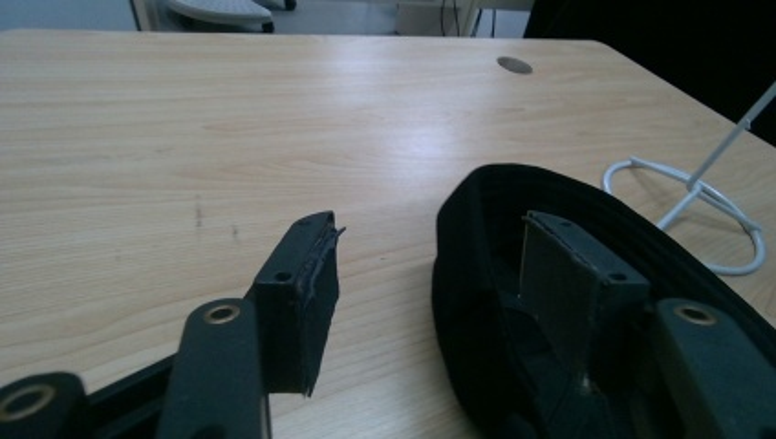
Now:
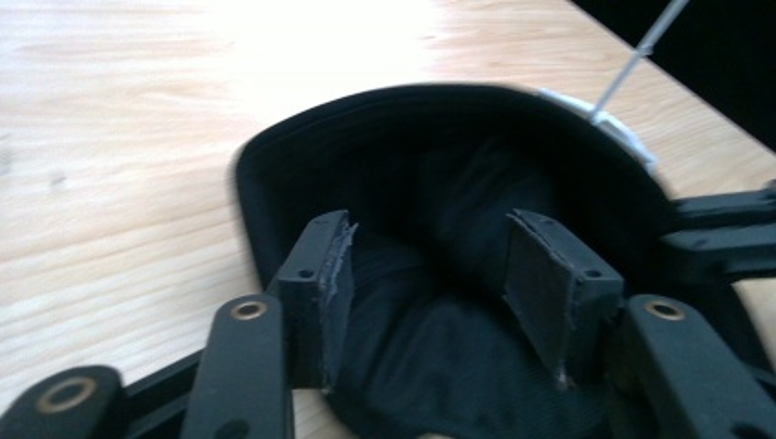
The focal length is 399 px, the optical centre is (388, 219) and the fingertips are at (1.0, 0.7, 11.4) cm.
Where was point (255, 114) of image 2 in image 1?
[379, 179]
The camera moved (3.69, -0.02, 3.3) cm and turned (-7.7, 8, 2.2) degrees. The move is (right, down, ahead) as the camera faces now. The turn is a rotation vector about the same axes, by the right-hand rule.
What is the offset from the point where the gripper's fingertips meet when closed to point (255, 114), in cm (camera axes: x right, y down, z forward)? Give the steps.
In image 1: (379, 179)
Lens distortion: small
Without the rotation = (379, 179) rotated by (7.7, -8, -2.2) degrees = (319, 124)
Shift in x = 319 - 255 = 64 px
Pixels from centre = 319 - 388 = -69 px
Depth = (focal length * move right - pixels from centre * move ahead) / shift = (399 * 3.69 - (-69) * 3.3) / 64 = (1472.31 - (-227.7)) / 64 = 1700.01 / 64 = 26.6 cm
Right of the camera = (x - centre x) * depth / focal length = (255 - 388) * 26.6 / 399 = -8.9 cm
Down from the camera = (y - centre y) * depth / focal length = (114 - 219) * 26.6 / 399 = -7.0 cm
Offset = (right, down, depth) - fingertips = (-8.9, -7.0, 26.6) - (1.0, 0.7, 11.4) = (-9.9, -7.7, 15.2) cm
If I closed now, would that point be between the fingertips? no
